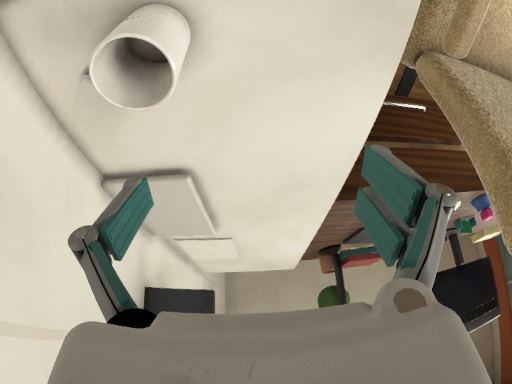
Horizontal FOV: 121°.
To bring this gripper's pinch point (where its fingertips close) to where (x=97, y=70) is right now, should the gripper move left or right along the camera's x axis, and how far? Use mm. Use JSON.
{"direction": "left", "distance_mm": 155}

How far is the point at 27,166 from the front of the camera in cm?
25.3

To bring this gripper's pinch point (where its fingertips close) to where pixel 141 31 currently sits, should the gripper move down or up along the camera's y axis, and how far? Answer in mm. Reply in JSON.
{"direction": "up", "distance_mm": 130}

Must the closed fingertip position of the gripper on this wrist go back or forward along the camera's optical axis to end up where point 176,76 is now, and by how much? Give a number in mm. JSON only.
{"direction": "forward", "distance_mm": 63}

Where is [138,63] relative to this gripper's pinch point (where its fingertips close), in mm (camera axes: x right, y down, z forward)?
(-146, -157, 117)

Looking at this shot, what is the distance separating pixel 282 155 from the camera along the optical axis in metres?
0.456

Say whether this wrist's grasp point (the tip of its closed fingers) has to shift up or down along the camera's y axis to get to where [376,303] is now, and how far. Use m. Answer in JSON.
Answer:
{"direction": "down", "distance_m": 0.026}

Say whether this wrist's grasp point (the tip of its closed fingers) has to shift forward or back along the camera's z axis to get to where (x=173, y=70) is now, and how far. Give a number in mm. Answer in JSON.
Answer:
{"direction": "forward", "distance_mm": 56}

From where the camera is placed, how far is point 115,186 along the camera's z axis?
0.473 m

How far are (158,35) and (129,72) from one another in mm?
94

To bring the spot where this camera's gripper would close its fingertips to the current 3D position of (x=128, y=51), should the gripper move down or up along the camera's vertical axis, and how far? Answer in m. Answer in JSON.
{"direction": "up", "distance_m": 0.170}

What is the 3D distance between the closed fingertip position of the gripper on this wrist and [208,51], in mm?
224

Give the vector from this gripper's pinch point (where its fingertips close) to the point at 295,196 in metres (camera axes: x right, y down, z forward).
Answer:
(0.100, 0.015, 0.471)

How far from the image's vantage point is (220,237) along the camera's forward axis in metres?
0.846

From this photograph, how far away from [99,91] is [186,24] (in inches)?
4.72

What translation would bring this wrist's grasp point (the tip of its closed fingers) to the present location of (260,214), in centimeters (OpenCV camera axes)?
(1.3, 6.8, 55.6)

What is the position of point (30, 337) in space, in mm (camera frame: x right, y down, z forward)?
(-340, 220, 201)

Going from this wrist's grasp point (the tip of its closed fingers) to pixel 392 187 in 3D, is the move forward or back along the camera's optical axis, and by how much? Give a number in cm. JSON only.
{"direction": "back", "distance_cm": 3.5}

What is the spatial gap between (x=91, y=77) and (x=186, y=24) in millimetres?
119

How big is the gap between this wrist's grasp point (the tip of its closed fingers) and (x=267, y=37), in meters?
0.219
